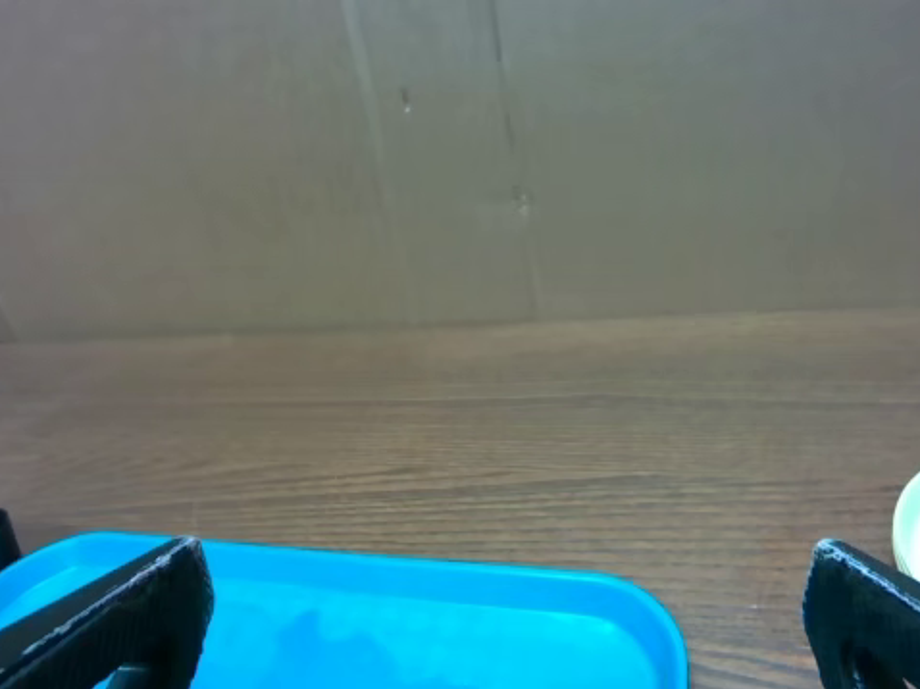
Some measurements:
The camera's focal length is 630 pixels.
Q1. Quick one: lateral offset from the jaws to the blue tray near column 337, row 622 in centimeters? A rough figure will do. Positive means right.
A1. -9

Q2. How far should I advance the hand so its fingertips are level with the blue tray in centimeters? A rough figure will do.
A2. 17

